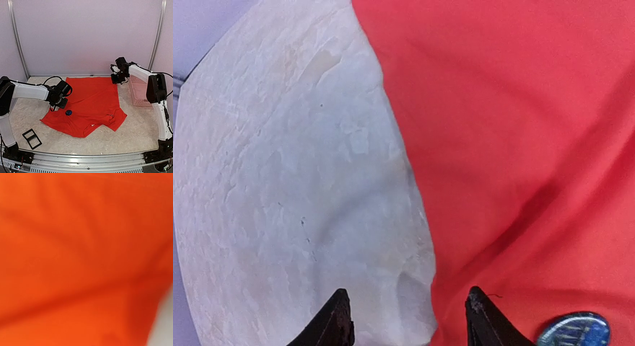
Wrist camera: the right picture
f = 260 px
Q1. Is the gripper to the left of the brooch @ (574, 332) in the image? True or false?
A1. True.

Q2. teleop check: sideways distance from claw to the shirt @ (512, 144)?
A2. 5.4 centimeters right, more or less.

Q3. How far is it, along the gripper's heading, from the fingertips to the shirt @ (512, 144)?
A3. About 5.4 centimeters along the axis.

